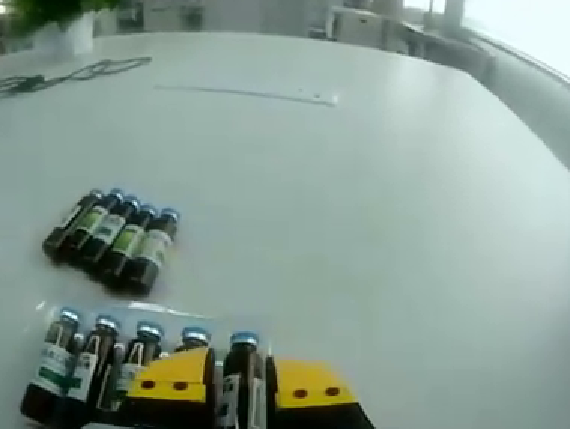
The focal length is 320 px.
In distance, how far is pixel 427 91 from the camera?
0.581 metres

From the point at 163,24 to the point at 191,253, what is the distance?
16.068ft

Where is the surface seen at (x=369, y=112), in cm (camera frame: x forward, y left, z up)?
(43.8, -12.5, 14.7)

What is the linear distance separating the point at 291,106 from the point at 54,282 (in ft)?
1.196

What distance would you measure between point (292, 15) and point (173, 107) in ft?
3.233

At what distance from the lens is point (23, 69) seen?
63.6 cm

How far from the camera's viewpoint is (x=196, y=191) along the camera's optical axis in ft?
0.852

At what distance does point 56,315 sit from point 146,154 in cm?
19.7

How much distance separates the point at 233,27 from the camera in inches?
45.45

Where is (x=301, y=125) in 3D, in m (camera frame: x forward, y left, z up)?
(0.380, -0.022, 0.108)

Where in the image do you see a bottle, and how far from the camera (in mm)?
[239, 375], 111 mm

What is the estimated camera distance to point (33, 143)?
310 mm

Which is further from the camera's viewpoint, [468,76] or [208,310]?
[468,76]

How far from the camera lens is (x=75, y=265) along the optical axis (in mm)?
184

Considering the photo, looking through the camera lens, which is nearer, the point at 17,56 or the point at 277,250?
the point at 277,250

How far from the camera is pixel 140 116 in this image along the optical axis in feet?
1.229

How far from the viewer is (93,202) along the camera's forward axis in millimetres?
212

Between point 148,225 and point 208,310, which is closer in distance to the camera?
point 208,310
